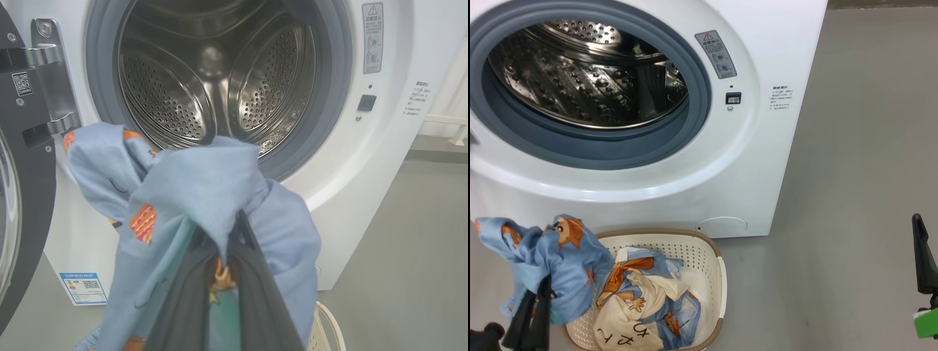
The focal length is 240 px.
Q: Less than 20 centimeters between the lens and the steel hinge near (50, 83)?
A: Nope.
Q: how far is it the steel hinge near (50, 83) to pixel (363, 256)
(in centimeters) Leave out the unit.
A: 83.0
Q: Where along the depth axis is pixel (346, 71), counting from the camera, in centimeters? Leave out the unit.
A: 32.2
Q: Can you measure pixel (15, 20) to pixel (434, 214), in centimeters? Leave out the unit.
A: 128.9
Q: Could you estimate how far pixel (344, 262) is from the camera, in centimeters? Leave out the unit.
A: 51.9
